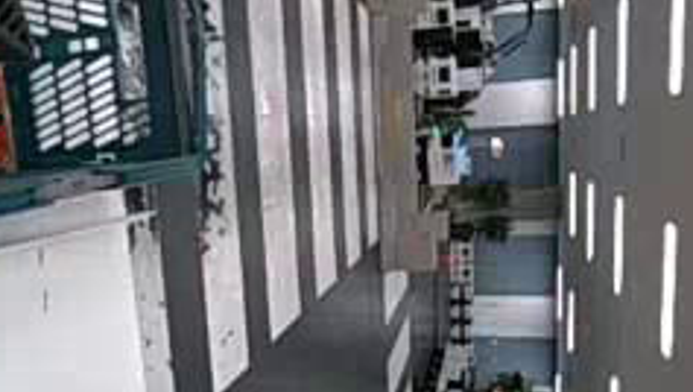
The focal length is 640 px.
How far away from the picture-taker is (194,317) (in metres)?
2.404

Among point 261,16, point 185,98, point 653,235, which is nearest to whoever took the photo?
point 185,98

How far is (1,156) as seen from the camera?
16.55 inches

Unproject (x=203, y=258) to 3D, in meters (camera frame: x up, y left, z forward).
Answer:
(-0.255, 0.583, 2.505)

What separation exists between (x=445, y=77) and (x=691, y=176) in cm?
427.2

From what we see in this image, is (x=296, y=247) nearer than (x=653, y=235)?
Yes

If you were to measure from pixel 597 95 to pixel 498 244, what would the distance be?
14.239 ft

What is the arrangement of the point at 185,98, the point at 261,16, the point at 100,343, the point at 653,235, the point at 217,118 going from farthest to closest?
the point at 653,235 → the point at 261,16 → the point at 217,118 → the point at 100,343 → the point at 185,98

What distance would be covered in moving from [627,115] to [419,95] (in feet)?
8.866

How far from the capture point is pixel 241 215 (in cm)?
292.3

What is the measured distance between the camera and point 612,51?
8.822 metres

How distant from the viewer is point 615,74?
8666 mm

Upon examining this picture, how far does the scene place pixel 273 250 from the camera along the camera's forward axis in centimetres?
336.9

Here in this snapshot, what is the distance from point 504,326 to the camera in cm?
1316.7

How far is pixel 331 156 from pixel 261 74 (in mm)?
1511

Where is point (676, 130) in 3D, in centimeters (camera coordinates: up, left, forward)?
(55.9, -287.1, 597.8)

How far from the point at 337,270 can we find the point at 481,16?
6.399 metres

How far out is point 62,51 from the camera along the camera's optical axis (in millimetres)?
476

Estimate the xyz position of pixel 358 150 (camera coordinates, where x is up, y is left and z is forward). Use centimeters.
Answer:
(38.7, -8.0, 567.3)

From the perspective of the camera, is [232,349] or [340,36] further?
[340,36]

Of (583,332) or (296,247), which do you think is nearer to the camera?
(296,247)

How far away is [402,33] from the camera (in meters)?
7.570

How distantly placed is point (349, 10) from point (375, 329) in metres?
3.026
